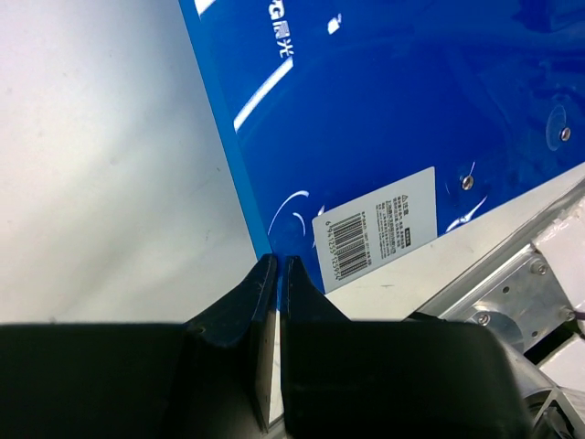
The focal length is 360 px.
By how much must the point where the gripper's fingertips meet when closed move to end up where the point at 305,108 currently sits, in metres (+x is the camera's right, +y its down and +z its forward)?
(0.010, -0.064, -0.004)

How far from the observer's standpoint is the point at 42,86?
0.635 feet

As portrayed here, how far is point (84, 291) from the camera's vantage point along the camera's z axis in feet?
0.767

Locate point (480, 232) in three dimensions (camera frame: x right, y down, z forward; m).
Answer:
(0.142, 0.006, 0.271)

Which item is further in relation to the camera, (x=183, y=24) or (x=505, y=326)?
(x=505, y=326)

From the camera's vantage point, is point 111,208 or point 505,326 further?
point 505,326

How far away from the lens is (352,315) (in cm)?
27.7

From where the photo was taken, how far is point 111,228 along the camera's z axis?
224 mm

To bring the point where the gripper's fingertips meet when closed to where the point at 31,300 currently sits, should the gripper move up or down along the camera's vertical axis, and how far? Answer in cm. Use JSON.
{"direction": "down", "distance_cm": 3.3}

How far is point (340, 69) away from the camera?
148mm

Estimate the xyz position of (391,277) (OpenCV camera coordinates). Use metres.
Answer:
(0.074, 0.041, 0.272)

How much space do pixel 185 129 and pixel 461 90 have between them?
0.155 meters

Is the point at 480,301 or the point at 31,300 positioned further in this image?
the point at 480,301

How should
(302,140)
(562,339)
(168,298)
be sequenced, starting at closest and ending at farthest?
(302,140) < (168,298) < (562,339)

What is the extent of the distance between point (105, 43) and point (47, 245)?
0.414 feet

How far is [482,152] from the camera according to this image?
0.197m

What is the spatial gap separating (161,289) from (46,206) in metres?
0.086

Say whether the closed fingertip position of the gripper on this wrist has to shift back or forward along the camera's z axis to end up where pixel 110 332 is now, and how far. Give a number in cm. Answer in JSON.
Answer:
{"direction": "back", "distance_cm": 11.6}

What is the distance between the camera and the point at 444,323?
3.4 cm

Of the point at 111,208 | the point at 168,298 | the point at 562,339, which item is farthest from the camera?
the point at 562,339

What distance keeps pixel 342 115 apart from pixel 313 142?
1.8 centimetres

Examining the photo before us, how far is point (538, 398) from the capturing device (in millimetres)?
194

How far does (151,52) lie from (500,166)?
0.687 feet

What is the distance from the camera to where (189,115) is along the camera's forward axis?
21.1 cm

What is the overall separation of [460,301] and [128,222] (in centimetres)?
25.0

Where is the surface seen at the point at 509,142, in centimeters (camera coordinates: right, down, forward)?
(12.4, -4.7, 20.4)

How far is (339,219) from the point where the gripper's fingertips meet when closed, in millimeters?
35
